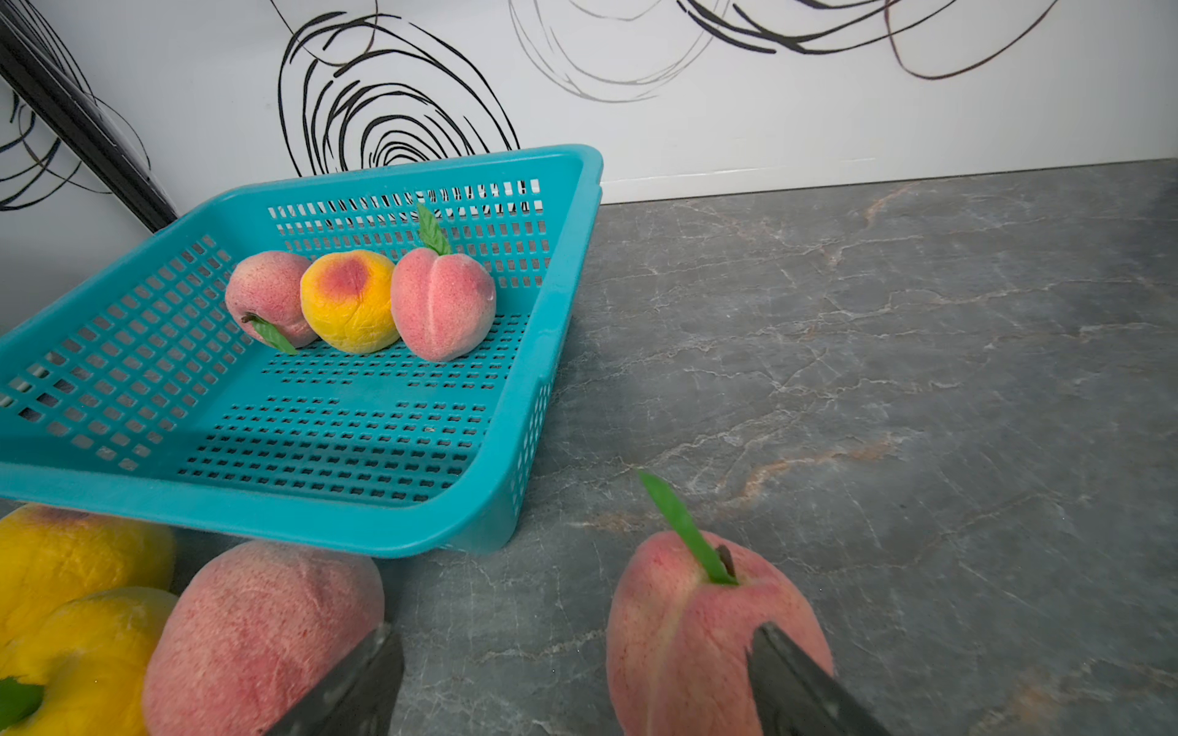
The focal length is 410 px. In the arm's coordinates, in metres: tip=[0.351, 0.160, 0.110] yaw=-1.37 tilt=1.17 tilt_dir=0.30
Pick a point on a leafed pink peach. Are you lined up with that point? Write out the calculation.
Leafed pink peach: at (689, 636)
Where the gripper would land if lowered vertically: (616, 644)
Gap right in the picture ≈ 0.024 m
Gap up in the picture ≈ -0.001 m
Picture right, in the arm's axes = (cos(yaw), sin(yaw)) = (cos(-1.37), sin(-1.37)) = (0.199, -0.980)
Picture up, in the arm's axes = (-sin(yaw), cos(yaw)) = (0.980, 0.199)
Move = gap right · picture right + gap up · picture up = 0.024 · (0.199, -0.980) + (-0.001) · (0.980, 0.199) = (0.004, -0.024) m
Goal = tip + move = (0.351, 0.160) + (0.004, -0.024) = (0.355, 0.136) m
Distance to move = √(0.004² + (-0.024)²) = 0.024 m
Lined up (within 0.02 m)? 0.024 ≥ 0.02, so no
